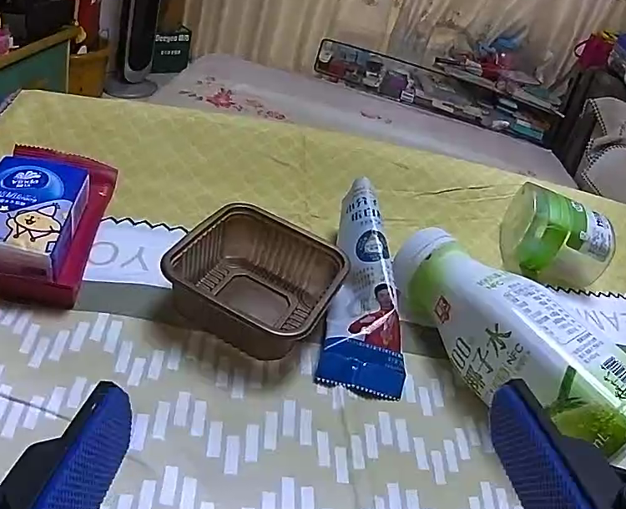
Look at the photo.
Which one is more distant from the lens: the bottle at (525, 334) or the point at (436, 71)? The point at (436, 71).
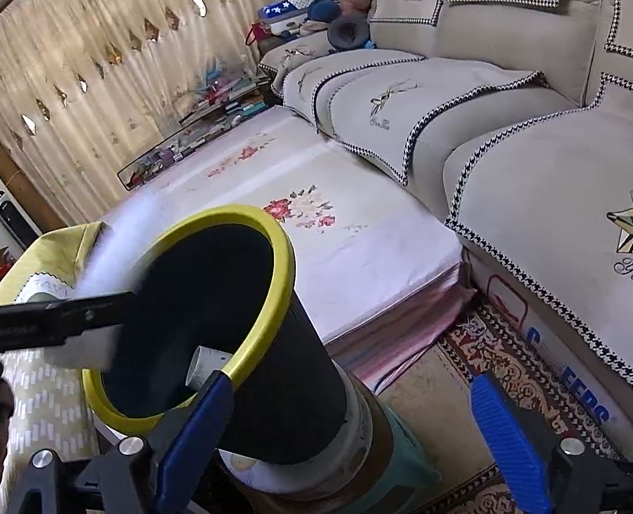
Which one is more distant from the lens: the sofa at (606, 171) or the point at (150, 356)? The sofa at (606, 171).
